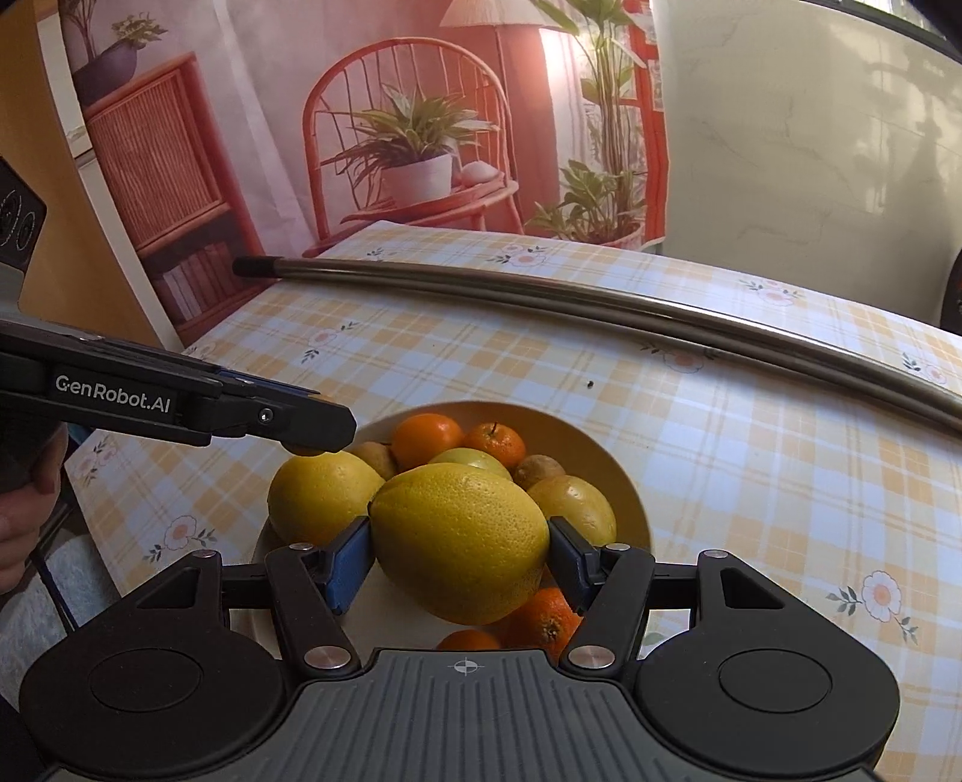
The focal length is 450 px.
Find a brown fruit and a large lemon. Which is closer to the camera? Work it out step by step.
Brown fruit: pixel (529, 465), depth: about 22.6 cm
Large lemon: pixel (459, 536), depth: about 11.2 cm
Depths: 11.2 < 22.6
Answer: large lemon
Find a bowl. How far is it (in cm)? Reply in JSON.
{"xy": [382, 617], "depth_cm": 20.3}
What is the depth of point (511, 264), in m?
0.47
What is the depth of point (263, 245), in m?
0.69
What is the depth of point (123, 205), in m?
0.52
